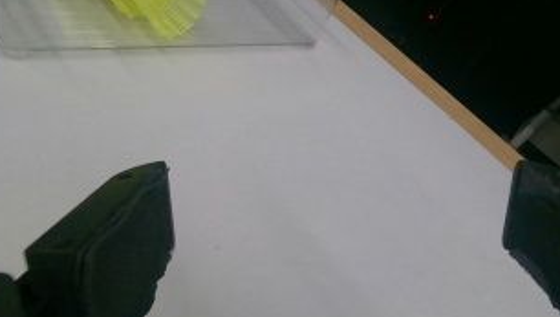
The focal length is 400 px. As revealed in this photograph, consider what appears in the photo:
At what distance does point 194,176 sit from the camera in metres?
0.223

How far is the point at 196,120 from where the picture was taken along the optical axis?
0.254 meters

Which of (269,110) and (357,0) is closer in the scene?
(269,110)

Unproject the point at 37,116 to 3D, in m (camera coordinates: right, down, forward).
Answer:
(-0.125, -0.022, 0.213)

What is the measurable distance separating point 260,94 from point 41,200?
6.36 inches

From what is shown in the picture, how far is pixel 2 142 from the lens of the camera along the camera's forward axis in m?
0.195

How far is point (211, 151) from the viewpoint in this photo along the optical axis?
0.240 metres

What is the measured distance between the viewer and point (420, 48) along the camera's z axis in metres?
1.843

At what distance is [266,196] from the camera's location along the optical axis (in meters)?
0.232

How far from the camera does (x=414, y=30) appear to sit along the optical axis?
185.4cm

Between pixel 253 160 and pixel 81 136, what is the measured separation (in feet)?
0.311

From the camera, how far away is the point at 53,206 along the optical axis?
7.19 inches

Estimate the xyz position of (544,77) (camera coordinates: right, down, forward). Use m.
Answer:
(0.961, -0.293, 1.379)

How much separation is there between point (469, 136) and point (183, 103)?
0.896 feet

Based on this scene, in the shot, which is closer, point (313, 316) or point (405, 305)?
point (313, 316)

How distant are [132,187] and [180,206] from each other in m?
0.129

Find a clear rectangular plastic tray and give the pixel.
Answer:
(282, 35)

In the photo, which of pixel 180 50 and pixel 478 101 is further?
pixel 478 101
